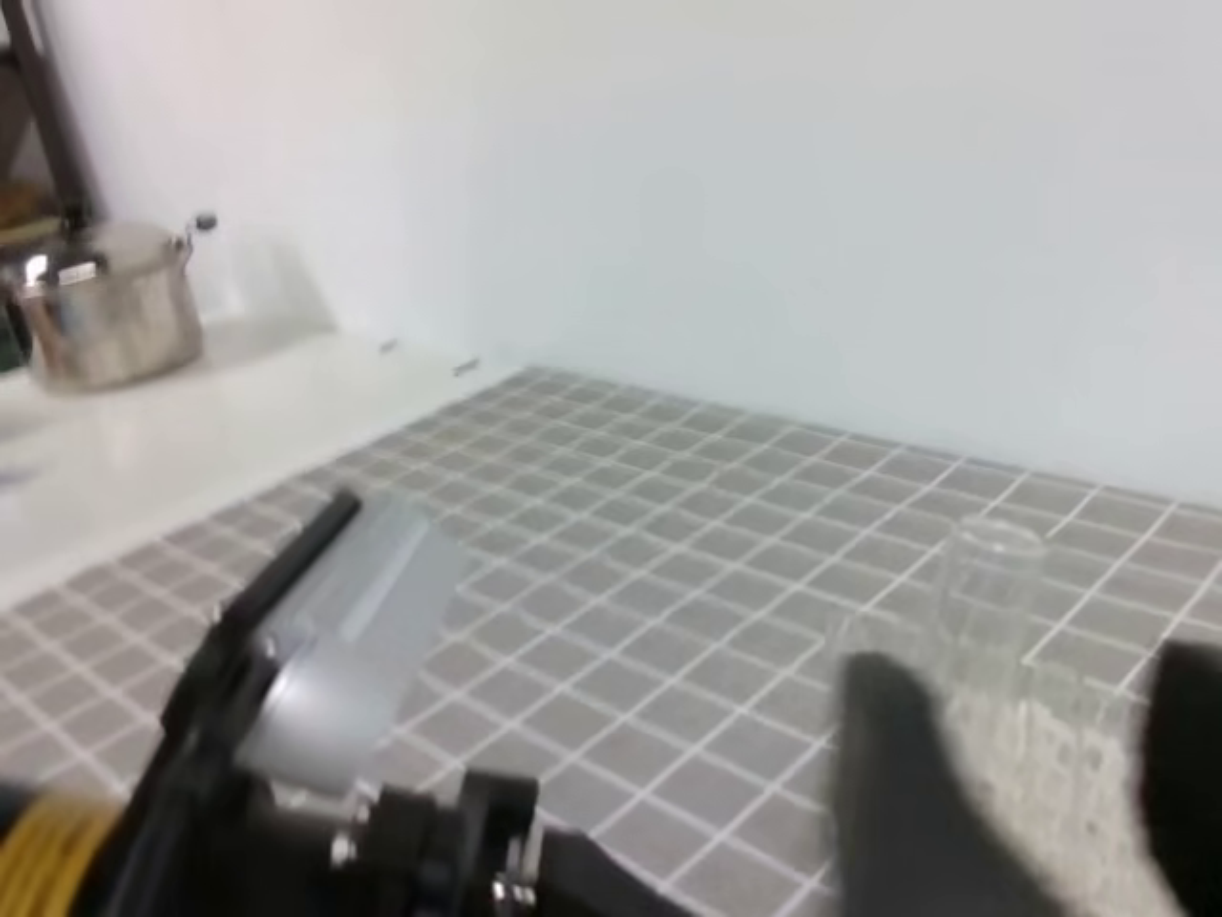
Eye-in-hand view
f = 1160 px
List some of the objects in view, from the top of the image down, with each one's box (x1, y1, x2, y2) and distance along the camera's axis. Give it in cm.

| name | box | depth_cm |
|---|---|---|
| stainless steel pot | [6, 214, 216, 392] | 118.0 |
| clear drinking glass | [924, 518, 1046, 693] | 63.0 |

